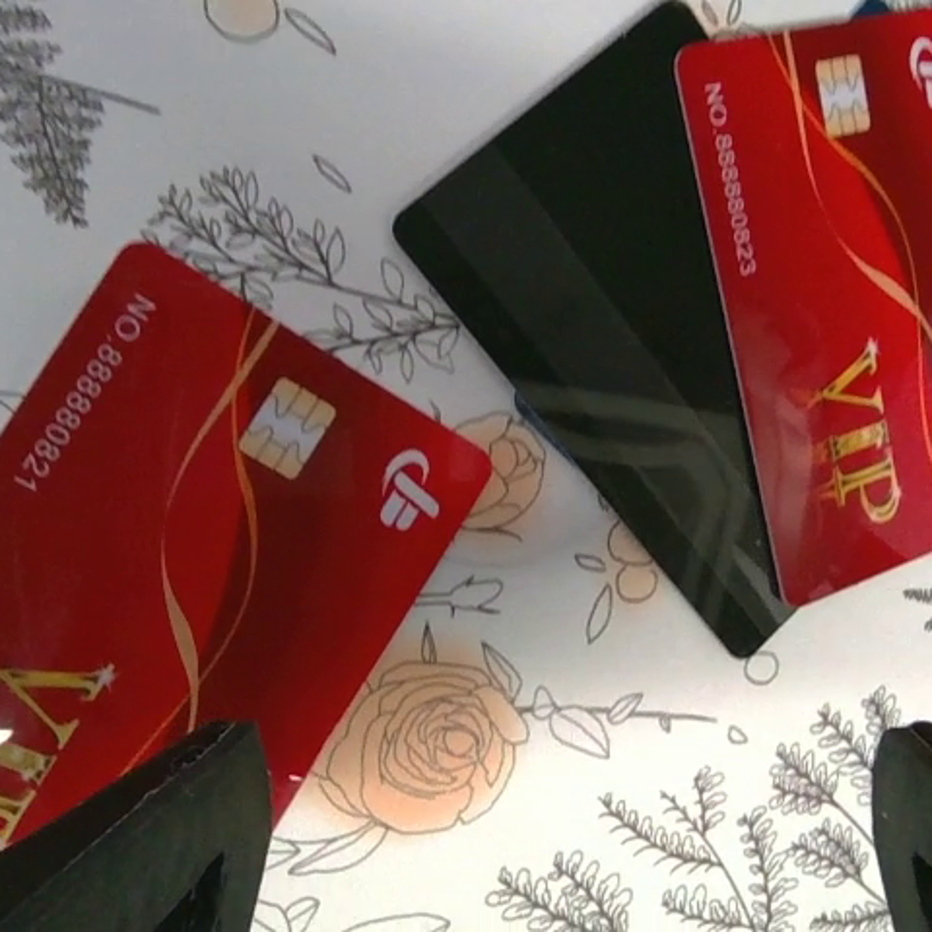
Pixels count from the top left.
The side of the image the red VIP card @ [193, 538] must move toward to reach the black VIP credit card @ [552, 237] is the right.
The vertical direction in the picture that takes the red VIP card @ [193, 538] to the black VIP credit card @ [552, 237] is up.
